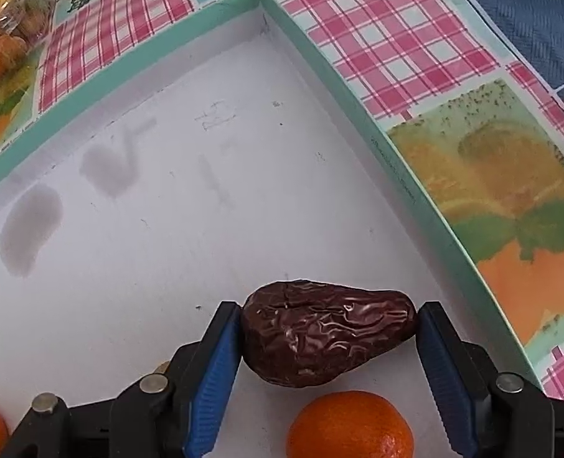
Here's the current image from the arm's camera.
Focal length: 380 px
depth of point (347, 67)
Use centimetres. Just the number.

17.3

So which is further, point (470, 353) or point (487, 160)?

point (487, 160)

Depth of point (155, 57) from the viewer, in centimetres? Just the number.

17.4

From point (411, 115), how far is point (487, 160), in centimetres? Just the number.

3.9

What's the depth of point (85, 362) in this frame, in centimetres? Just the number.

15.5

Between point (155, 57) and point (347, 67), how far is it, in centimetres? Just the number.

9.7

What is the depth value of point (411, 115), in centimetres? Just the number.

15.8

